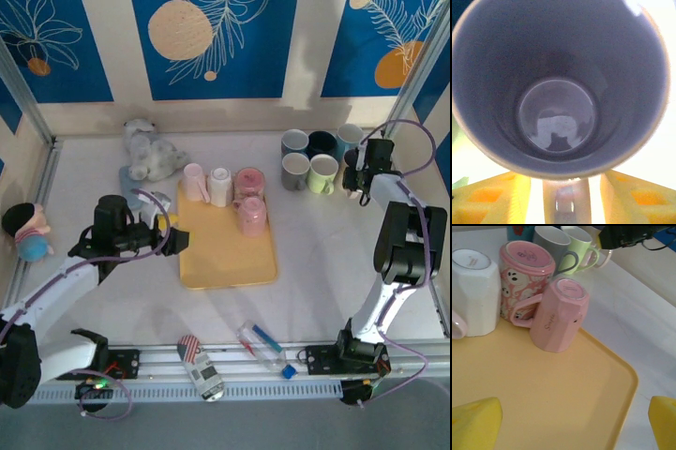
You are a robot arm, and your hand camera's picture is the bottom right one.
sensor-to-yellow tray at [562, 403] distance (millimetres): 276
TCP to the pink cartoon mug at [527, 272] along tool axis (millimetres): 207
the pink cartoon mug at [527, 272] lateral side relative to the gripper: left
end effector lateral offset to the yellow tray at [562, 403] (millimetres; use signs: + is right): -17
